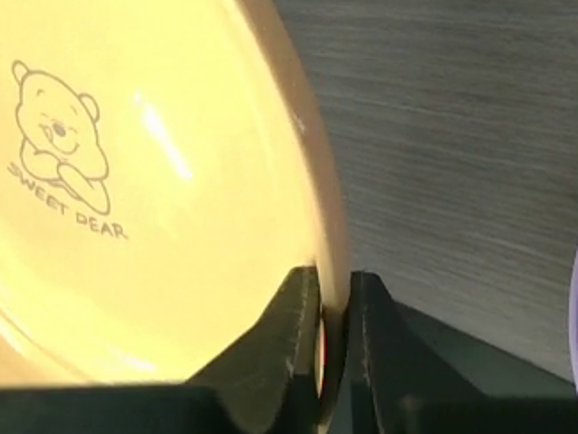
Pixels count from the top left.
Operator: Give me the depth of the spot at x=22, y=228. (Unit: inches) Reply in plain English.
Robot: The z-distance from the camera to the spot at x=22, y=228 is 8.6 inches.
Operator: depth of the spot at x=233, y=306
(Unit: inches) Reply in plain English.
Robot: From the lens, the spot at x=233, y=306 is about 6.9 inches away.
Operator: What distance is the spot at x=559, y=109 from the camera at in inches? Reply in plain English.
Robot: From where the picture was taken, the spot at x=559, y=109 is about 11.4 inches away.
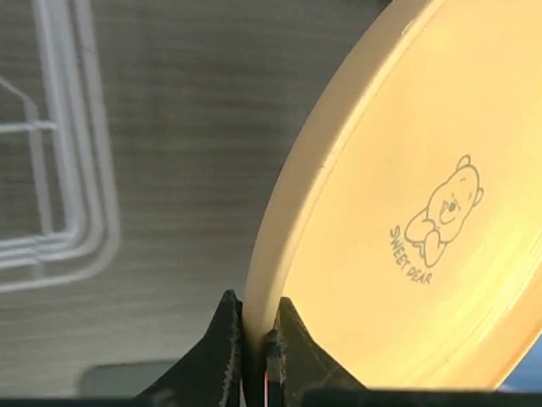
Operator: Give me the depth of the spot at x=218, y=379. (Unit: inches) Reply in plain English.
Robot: The z-distance from the camera to the spot at x=218, y=379 is 3.3 inches.
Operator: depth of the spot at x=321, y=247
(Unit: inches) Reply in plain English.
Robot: From the lens, the spot at x=321, y=247 is about 6.2 inches away.
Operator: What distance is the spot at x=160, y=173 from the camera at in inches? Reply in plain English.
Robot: From where the picture was taken, the spot at x=160, y=173 is about 13.7 inches away.
